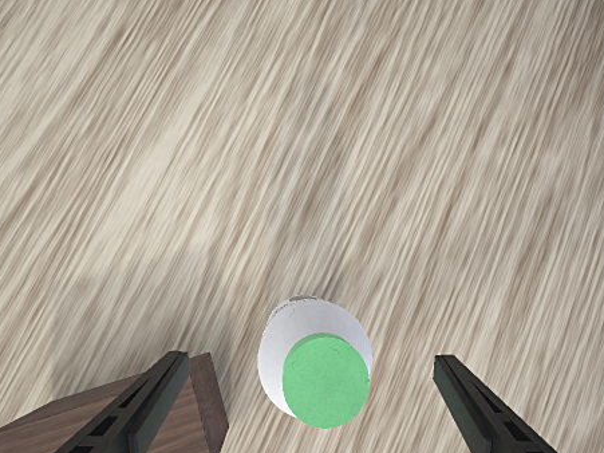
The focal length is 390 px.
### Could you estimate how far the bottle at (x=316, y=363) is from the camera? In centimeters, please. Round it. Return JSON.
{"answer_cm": 13}

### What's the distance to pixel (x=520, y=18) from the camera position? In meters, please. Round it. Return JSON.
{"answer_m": 0.30}

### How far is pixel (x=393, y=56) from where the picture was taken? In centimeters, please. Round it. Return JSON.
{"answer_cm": 29}

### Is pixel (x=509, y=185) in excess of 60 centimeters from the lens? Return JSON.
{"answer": false}

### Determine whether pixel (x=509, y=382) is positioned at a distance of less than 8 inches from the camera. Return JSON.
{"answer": false}

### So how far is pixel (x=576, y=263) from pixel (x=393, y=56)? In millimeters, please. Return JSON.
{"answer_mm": 205}

